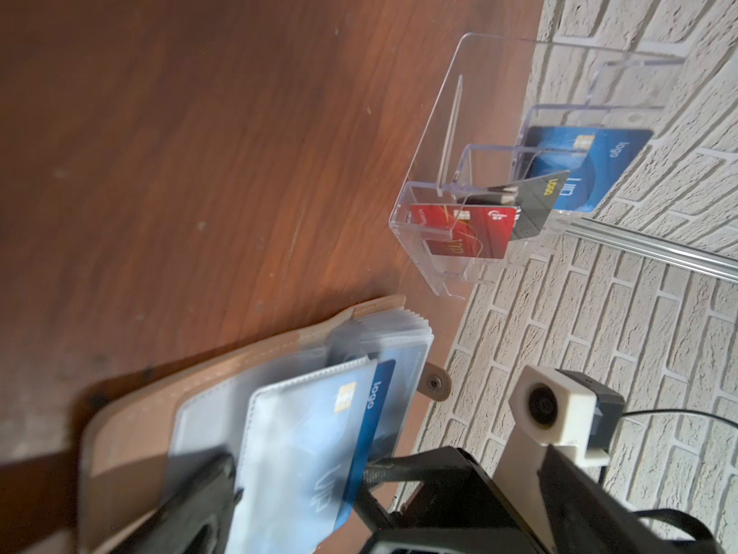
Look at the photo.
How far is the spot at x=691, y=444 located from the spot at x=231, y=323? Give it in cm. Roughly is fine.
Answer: 91 centimetres
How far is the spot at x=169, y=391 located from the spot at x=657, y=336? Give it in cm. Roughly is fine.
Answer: 89 centimetres
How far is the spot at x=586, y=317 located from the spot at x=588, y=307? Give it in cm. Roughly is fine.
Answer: 2 centimetres
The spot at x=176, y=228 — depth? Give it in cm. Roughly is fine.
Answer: 7 centimetres
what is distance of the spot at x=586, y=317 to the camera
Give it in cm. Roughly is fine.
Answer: 69 centimetres
